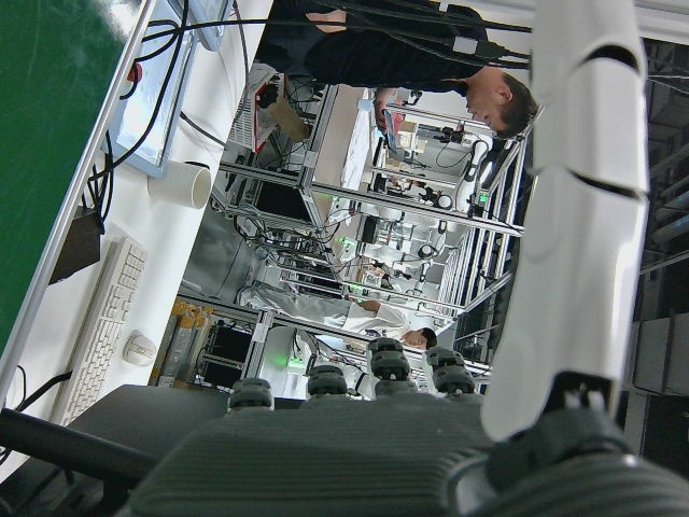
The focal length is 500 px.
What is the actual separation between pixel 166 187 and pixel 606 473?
975mm

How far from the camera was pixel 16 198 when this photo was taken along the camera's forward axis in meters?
0.293

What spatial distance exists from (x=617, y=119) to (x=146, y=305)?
106.9 centimetres

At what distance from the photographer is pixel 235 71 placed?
1229mm

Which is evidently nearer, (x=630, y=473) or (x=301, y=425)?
(x=630, y=473)

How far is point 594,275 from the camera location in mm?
92

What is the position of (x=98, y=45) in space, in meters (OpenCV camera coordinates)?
(-0.164, -0.143, 0.329)

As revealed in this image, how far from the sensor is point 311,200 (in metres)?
2.494

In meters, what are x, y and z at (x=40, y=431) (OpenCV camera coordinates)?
(-0.336, 0.186, 0.547)

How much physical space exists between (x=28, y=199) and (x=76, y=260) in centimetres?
45.6

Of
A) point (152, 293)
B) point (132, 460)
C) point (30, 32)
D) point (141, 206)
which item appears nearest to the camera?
point (30, 32)

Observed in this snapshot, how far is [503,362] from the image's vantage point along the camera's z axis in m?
0.106

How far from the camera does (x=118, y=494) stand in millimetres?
540

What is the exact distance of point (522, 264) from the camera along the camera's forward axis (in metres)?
0.105

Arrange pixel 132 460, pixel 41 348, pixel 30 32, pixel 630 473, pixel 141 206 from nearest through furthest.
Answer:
1. pixel 630 473
2. pixel 30 32
3. pixel 132 460
4. pixel 41 348
5. pixel 141 206

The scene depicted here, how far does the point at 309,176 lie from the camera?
7.707 feet

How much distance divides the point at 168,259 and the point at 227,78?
1.512 ft

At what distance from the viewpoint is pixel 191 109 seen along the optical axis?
3.457 ft

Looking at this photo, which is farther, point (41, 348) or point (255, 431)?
point (41, 348)

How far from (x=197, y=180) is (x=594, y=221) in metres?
0.973

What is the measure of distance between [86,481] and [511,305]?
64.5 centimetres

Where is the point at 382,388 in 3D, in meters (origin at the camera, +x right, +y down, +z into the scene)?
(0.017, 0.059, 0.233)
